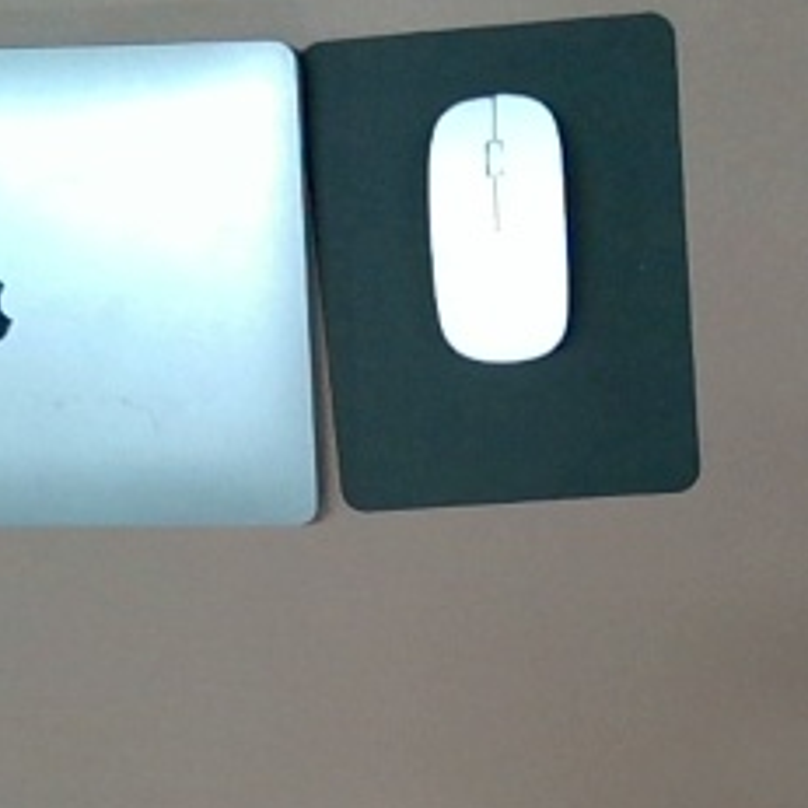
breadth of the mouse: 0.058 metres
true length of the mouse: 0.114 metres
the mouse range from camera: 0.583 metres
